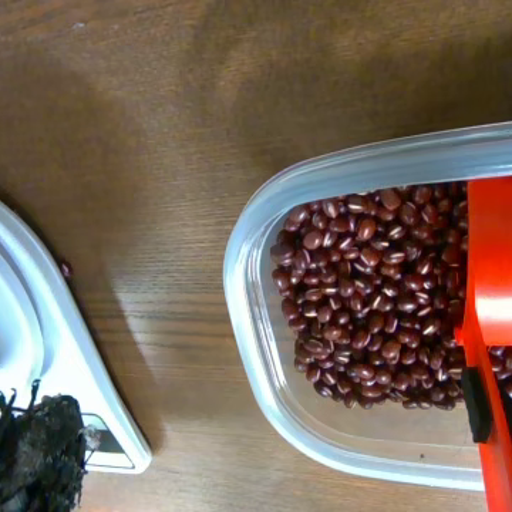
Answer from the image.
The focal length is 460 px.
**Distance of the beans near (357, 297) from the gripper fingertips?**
7.5 cm

